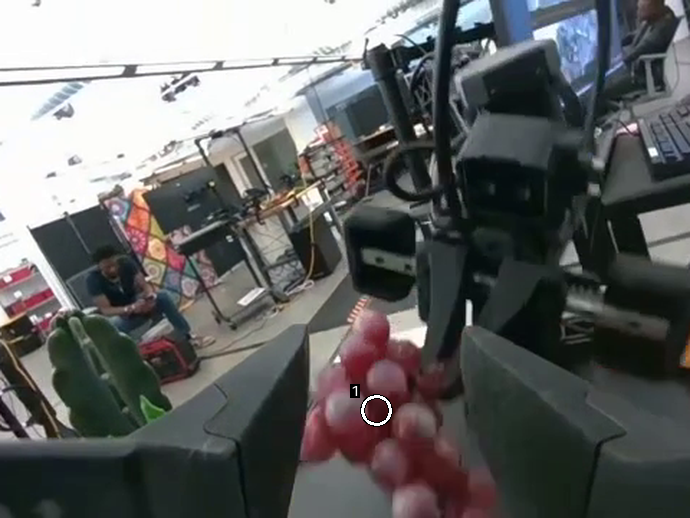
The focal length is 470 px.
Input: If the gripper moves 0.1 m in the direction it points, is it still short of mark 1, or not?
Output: No
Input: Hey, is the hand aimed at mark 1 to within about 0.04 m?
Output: No
